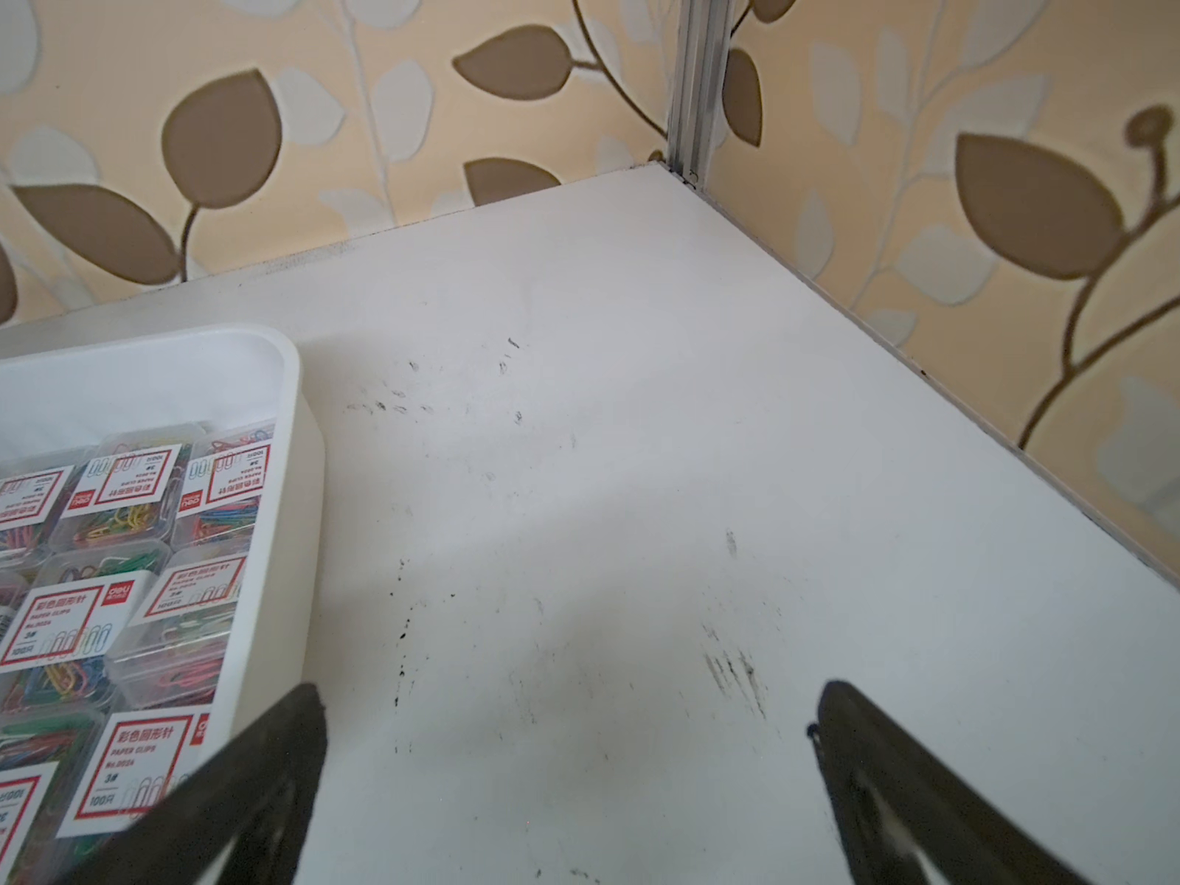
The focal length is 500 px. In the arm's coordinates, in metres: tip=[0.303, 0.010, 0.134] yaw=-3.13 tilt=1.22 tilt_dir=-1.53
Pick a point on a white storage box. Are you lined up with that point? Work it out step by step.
White storage box: at (217, 376)
Spot straight below the gripper: (593, 822)
Gap right in the image ≈ -0.209 m
Gap up in the image ≈ 0.186 m
Image right, in the arm's axes = (cos(yaw), sin(yaw)) = (cos(-3.13), sin(-3.13)) = (-1.000, -0.012)
Image up, in the arm's axes = (-sin(yaw), cos(yaw)) = (0.012, -1.000)
Move = gap right · image right + gap up · image up = -0.209 · (-1.000, -0.012) + 0.186 · (0.012, -1.000) = (0.211, -0.183) m
New position = tip + move = (0.303, 0.010) + (0.211, -0.183) = (0.514, -0.173) m
Length of the move = √(0.211² + (-0.183)²) = 0.279 m
Lined up (within 0.02 m)? 0.279 ≥ 0.02, so no
